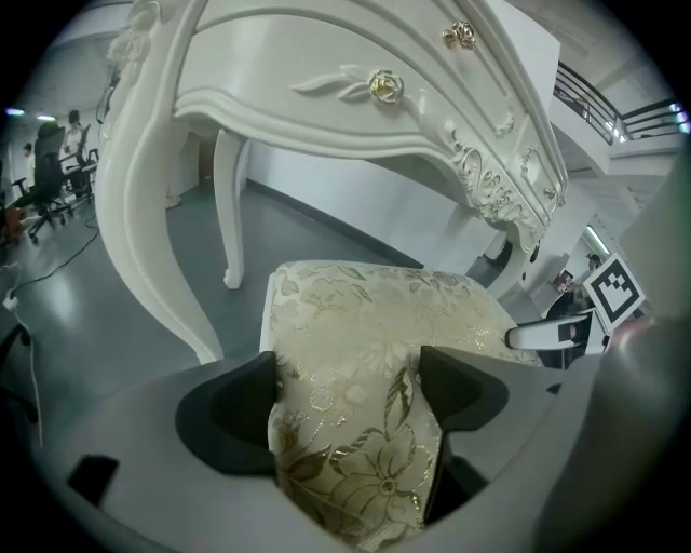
Q1. Can you see the cushion?
A1. yes

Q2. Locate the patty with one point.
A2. No patty in view, so I can't say.

